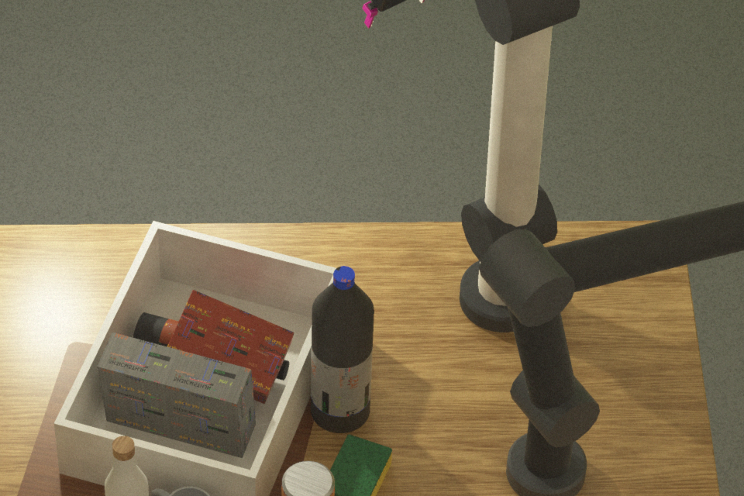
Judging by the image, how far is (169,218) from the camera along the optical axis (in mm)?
5036

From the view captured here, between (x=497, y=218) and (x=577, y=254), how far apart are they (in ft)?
1.350

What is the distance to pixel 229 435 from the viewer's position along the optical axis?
12.713 feet

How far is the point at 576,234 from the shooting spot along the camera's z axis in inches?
166.18

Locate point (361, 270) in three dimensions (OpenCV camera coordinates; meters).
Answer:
(-0.016, 0.035, 4.161)

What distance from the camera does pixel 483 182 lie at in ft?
16.786

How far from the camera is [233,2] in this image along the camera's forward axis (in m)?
5.414

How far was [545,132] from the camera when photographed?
520.6cm

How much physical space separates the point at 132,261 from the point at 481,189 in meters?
1.114

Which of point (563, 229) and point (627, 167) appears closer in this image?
point (563, 229)

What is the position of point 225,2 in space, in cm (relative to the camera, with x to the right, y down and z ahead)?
(-29.3, -49.2, 541.4)

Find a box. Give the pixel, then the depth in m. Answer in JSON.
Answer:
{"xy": [177, 394], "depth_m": 3.824}

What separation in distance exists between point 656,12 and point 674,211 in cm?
53.6

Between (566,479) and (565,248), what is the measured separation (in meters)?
0.472

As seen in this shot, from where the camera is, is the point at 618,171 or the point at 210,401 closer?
the point at 210,401

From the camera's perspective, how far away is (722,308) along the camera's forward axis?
4.930 metres

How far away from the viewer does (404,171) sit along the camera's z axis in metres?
5.129

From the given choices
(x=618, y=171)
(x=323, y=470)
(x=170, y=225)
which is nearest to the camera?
(x=323, y=470)
